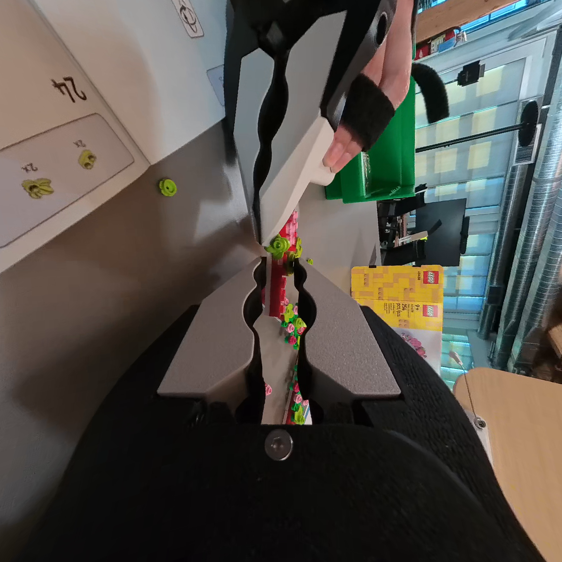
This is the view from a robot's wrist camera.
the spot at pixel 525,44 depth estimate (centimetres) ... 379.4
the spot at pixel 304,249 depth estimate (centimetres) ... 25.3
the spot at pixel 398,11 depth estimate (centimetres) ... 12.8
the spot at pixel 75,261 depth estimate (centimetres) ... 8.2
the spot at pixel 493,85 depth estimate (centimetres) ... 426.5
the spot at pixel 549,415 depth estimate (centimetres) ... 28.0
